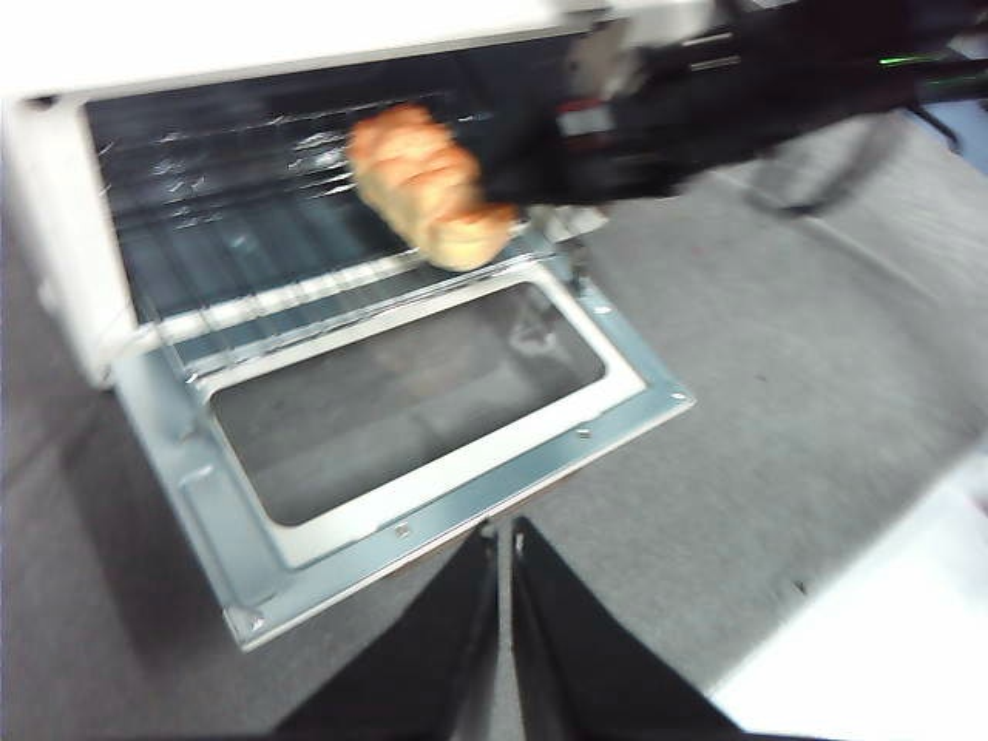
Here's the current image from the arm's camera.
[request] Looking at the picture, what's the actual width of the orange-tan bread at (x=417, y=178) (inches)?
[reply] The orange-tan bread at (x=417, y=178): about 2.4 in.
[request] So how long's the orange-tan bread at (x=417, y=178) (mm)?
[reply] About 104 mm.
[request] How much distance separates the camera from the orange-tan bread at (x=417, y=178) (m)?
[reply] It's about 0.374 m away.
